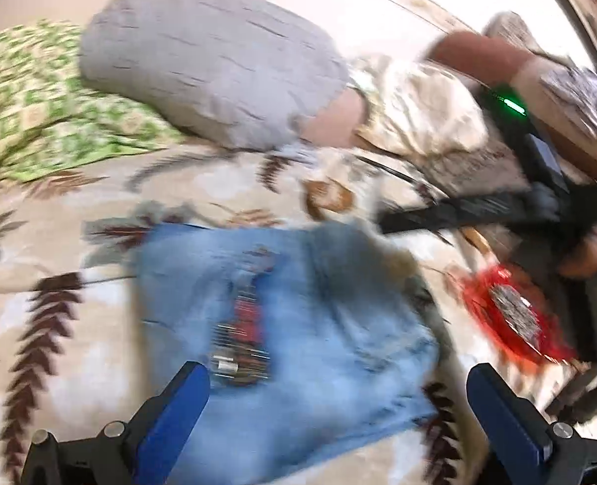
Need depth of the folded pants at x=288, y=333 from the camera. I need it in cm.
Around 18.9 centimetres
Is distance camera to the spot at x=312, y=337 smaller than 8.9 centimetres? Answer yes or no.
No
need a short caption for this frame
A robot gripper faces folded blue denim on a patterned sheet.
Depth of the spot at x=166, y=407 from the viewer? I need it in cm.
Around 7.6 centimetres
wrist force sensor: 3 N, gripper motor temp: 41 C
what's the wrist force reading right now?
The wrist force sensor reads 3 N.
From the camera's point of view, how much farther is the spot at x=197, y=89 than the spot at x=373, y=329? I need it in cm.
Around 27.0 centimetres
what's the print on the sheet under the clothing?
Leaves and fern-like fronds
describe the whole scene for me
A piece of blue denim clothing lies folded on a bed or similar surface covered with a leaf-print sheet, with a small blurry item on top of it. Pillows and bunched fabrics are piled at the back, and a black device with a green light comes in from the right near a red dish-like object. Two dark gripper fingers with blue pads show at the bottom, and the image has some motion blur.
